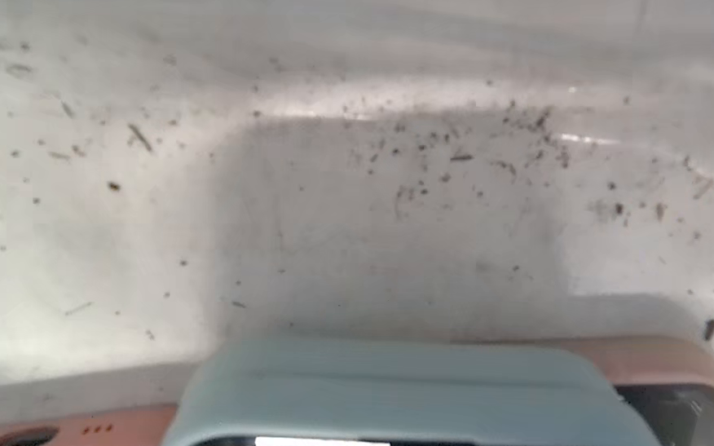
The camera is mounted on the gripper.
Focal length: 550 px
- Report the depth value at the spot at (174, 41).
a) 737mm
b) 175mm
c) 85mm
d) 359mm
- c)
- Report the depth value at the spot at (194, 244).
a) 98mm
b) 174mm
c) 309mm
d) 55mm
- a)
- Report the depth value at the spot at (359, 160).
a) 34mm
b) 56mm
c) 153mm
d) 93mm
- d)
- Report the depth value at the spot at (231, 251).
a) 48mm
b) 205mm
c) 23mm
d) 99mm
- d)
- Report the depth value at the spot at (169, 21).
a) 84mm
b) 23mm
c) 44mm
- a)
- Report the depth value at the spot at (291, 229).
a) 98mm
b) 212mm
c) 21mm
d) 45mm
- a)
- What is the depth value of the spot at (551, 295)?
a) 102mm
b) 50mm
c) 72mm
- a)
